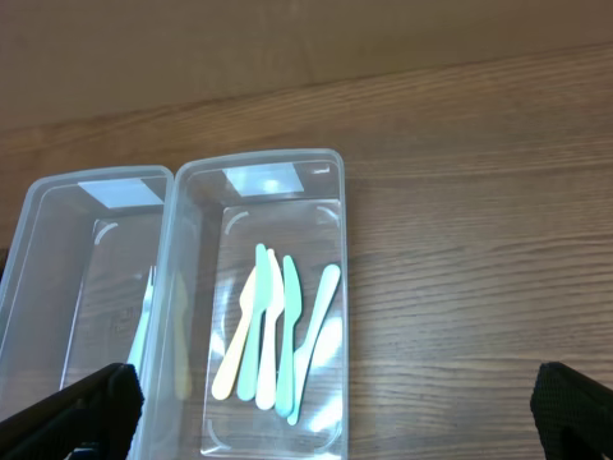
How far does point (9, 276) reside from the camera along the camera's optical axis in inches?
18.19

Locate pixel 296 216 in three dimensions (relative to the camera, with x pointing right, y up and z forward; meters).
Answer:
(-0.011, 0.017, 0.517)

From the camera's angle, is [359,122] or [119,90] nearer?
[359,122]

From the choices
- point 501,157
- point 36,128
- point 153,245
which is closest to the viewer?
point 501,157

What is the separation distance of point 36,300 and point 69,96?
30.6cm

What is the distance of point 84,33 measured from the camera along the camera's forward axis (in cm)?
51.2

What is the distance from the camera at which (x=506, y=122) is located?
506mm

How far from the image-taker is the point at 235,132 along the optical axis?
59.3 cm

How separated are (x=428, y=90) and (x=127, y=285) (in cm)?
47.0

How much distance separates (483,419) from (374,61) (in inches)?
17.65

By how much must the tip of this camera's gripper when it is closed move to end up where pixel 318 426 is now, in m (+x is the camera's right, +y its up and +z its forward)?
(0.008, -0.168, 0.333)

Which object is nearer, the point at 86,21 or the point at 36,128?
the point at 86,21

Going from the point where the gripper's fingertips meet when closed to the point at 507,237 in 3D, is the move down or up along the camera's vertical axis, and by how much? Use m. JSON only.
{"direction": "up", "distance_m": 0.027}

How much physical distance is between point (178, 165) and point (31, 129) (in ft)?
0.937

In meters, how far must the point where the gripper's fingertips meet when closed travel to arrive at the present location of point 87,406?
0.049

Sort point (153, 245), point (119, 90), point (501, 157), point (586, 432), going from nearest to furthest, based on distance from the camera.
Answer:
point (586, 432)
point (501, 157)
point (153, 245)
point (119, 90)

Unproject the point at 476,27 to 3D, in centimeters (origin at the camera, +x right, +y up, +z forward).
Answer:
(21.1, 25.0, 49.5)

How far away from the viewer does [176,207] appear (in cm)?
45.2

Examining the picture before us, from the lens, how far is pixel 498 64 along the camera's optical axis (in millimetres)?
538

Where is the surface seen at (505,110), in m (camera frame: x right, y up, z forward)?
(0.254, 0.152, 0.511)

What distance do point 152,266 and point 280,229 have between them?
0.173 meters

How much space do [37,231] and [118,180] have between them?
0.110 meters

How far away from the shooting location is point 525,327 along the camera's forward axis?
417 millimetres

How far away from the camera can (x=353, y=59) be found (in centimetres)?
54.7

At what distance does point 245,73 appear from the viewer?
1.885ft

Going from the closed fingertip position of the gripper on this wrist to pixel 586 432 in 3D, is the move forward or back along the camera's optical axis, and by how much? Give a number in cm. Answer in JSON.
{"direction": "back", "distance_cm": 2.2}
